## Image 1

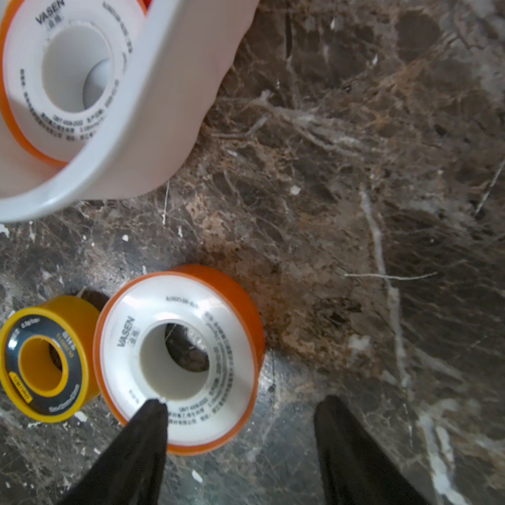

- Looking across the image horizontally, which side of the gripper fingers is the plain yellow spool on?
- left
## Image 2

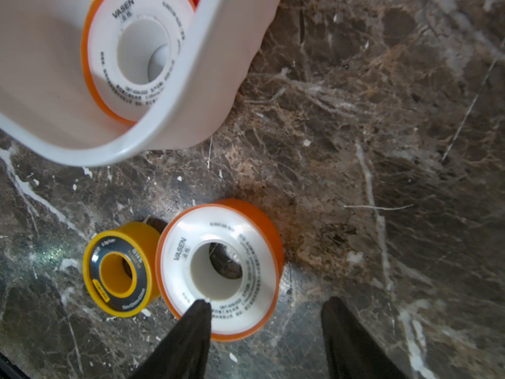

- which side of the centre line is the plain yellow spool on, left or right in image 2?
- left
